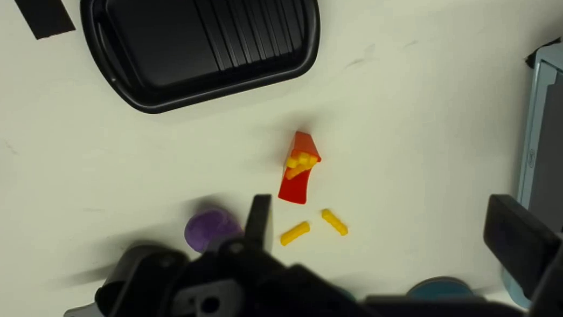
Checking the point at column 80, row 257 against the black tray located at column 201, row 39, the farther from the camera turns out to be the point at column 80, row 257.
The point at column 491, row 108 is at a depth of 510 millimeters.
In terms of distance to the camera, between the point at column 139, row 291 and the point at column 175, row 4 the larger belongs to the point at column 175, row 4.
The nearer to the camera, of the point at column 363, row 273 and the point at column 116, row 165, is the point at column 116, row 165.
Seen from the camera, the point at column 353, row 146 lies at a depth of 541 millimeters.
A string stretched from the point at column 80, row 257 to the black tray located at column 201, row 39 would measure 417 millimeters.
